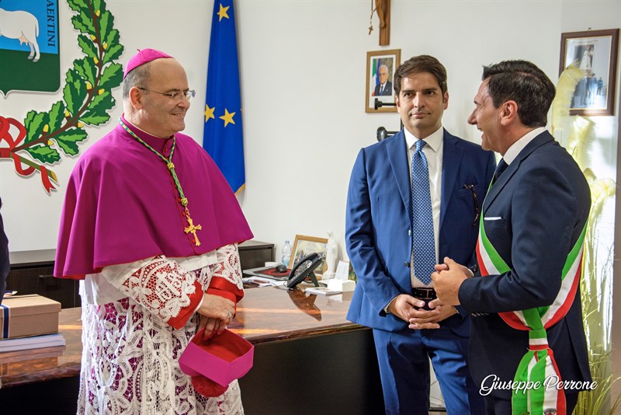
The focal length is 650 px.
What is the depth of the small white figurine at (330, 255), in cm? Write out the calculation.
Opposite edges: (332, 232), (326, 279)
True size parallel to the image plane ≈ 32.4 cm
Size in the image = √((332 − 326)² + (279 − 232)²) = 47 px
Distance from the camera = focal length × true size / size in the image = 650 × 32.4 / 47 = 448.1 cm
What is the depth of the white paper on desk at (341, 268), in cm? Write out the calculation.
Opposite edges: (342, 260), (342, 280)
True size parallel to the image plane ≈ 13.1 cm
Size in the image = 280 − 260 = 20 px
Distance from the camera = focal length × true size / size in the image = 650 × 13.1 / 20 = 425.8 cm
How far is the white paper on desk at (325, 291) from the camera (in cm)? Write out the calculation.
Opposite edges: (304, 289), (342, 292)
True size parallel to the image plane ≈ 20.4 cm
Size in the image = √((342 − 304)² + (292 − 289)²) = 38 px
Distance from the camera = focal length × true size / size in the image = 650 × 20.4 / 38 = 348.9 cm
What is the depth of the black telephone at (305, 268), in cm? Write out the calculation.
Opposite edges: (286, 287), (323, 253)
True size parallel to the image plane ≈ 28.0 cm
Size in the image = √((323 − 286)² + (287 − 253)²) = 50 px
Distance from the camera = focal length × true size / size in the image = 650 × 28.0 / 50 = 364.0 cm
